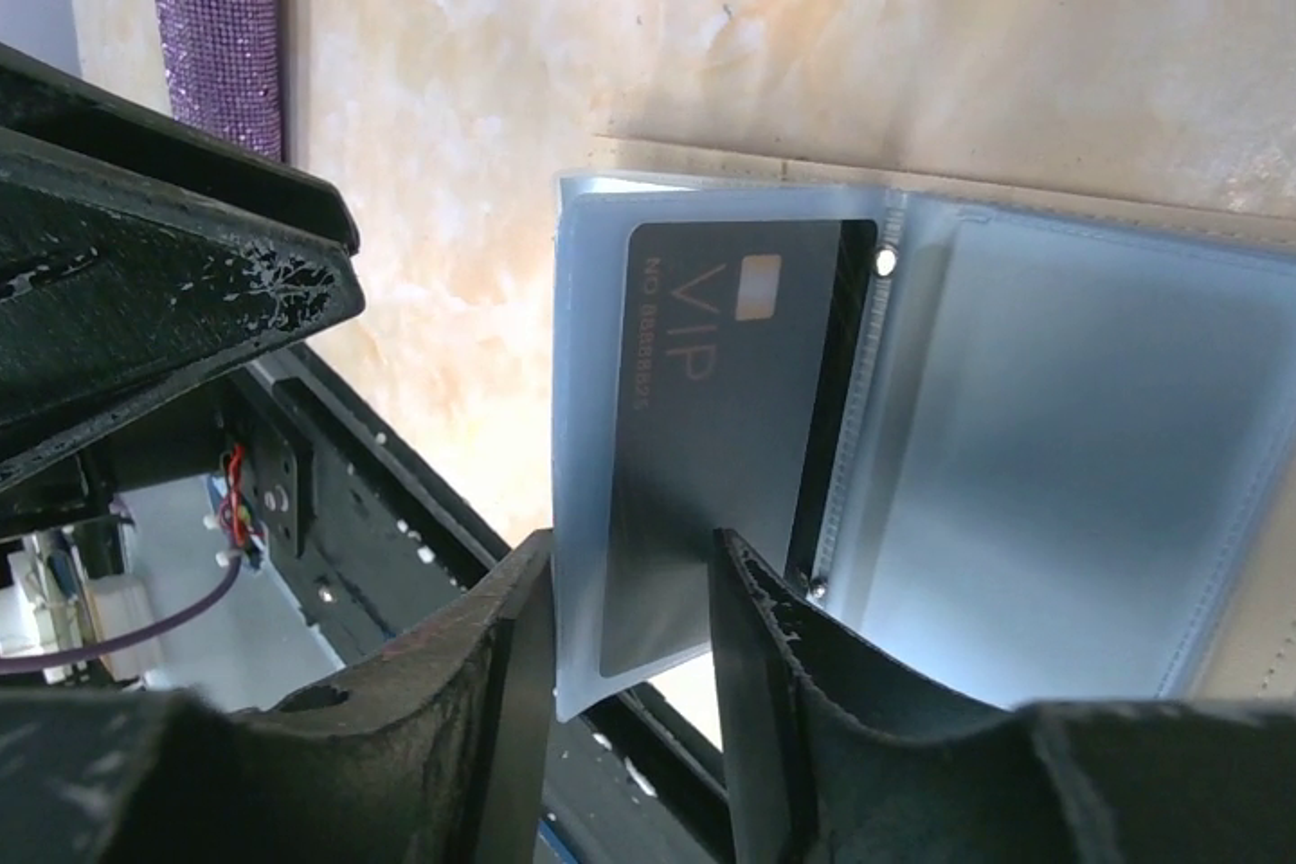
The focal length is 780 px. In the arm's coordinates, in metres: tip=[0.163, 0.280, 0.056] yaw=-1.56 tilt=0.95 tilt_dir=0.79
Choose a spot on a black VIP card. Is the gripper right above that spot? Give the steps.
Black VIP card: pixel (742, 288)
Going straight down, the gripper lands at: (768, 494)
Error right in the image ≈ 0.018 m, after correcting for the viewing angle (in raw pixels, the point is left of the landing spot)
Error up in the image ≈ 0.049 m
Image right, in the arm's axes = (cos(yaw), sin(yaw)) = (cos(-1.56), sin(-1.56)) = (0.011, -1.000)
Image up, in the arm's axes = (-sin(yaw), cos(yaw)) = (1.000, 0.011)
Move = error right · image right + error up · image up = 0.018 · (0.011, -1.000) + 0.049 · (1.000, 0.011) = (0.049, -0.017) m
Target = tip + move = (0.163, 0.280) + (0.049, -0.017) = (0.212, 0.263) m
Length of the move = √(0.049² + (-0.017)²) = 0.052 m
Lined up (within 0.02 m)? 0.052 ≥ 0.02, so no
